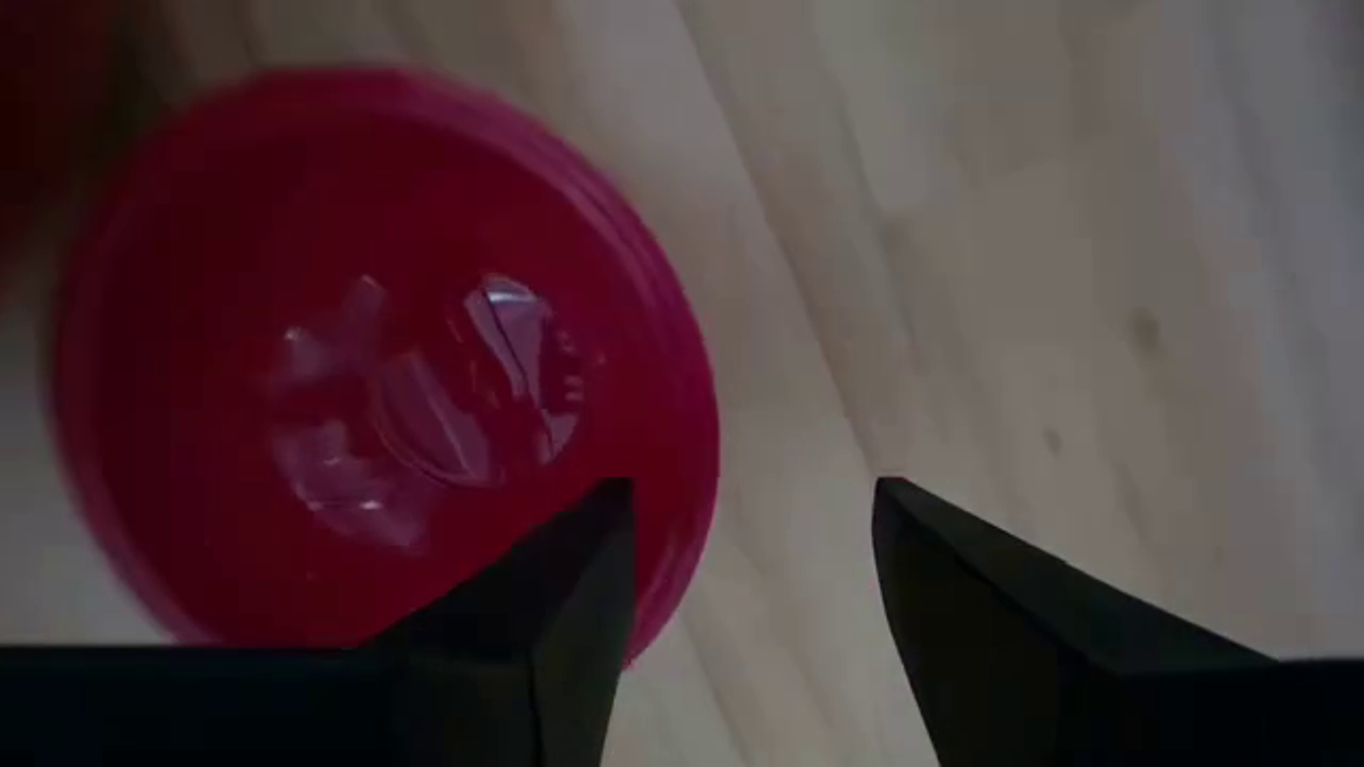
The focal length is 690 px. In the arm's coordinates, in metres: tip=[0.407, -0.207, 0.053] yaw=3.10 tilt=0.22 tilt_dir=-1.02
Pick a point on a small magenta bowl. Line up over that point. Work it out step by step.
Small magenta bowl: pixel (386, 352)
Where the gripper would land: (758, 423)
Offset right in the image ~ -0.082 m
Offset up in the image ~ 0.018 m
Image right, in the arm's axes = (cos(yaw), sin(yaw)) = (cos(3.10), sin(3.10)) = (-0.999, 0.042)
Image up, in the arm's axes = (-sin(yaw), cos(yaw)) = (-0.042, -0.999)
Move = offset right * image right + offset up * image up = -0.082 * (-0.999, 0.042) + 0.018 * (-0.042, -0.999) = (0.081, -0.021) m
New position = tip + move = (0.407, -0.207) + (0.081, -0.021) = (0.488, -0.228) m
Length of the move = sqrt(0.081**2 + (-0.021)**2) = 0.084 m
Lined up to begin with (within 0.02 m)? 0.084 >= 0.02, so no
